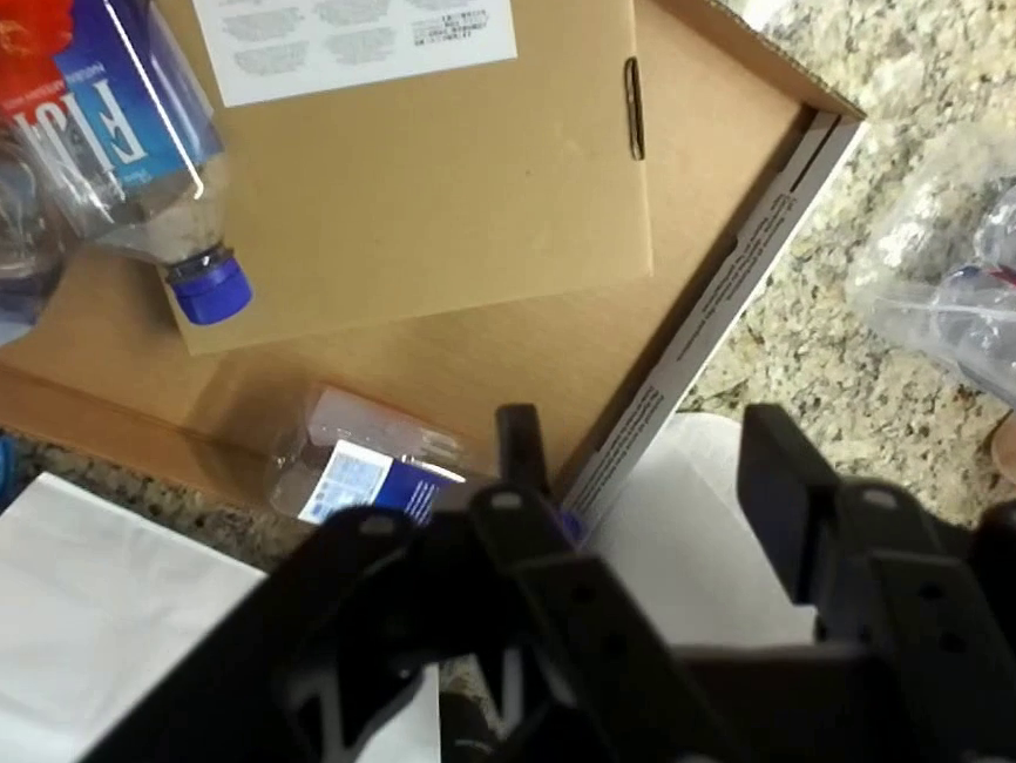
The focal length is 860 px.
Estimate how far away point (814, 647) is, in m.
0.101
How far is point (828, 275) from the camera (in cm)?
52.6
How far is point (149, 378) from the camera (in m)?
0.446
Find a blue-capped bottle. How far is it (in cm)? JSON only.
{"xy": [58, 29], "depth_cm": 29.4}
